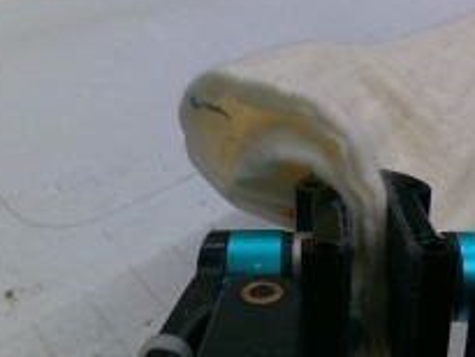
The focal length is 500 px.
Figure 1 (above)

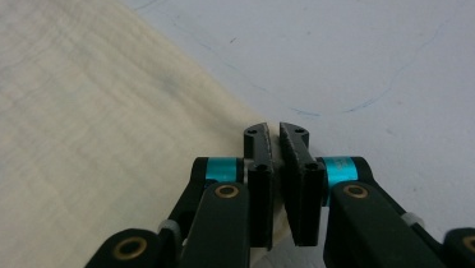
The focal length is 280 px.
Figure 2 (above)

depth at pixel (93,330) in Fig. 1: 18.9cm
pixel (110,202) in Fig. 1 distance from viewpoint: 23.6cm
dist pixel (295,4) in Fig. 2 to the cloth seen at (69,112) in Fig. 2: 13.2cm
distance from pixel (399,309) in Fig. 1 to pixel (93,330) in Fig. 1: 13.7cm
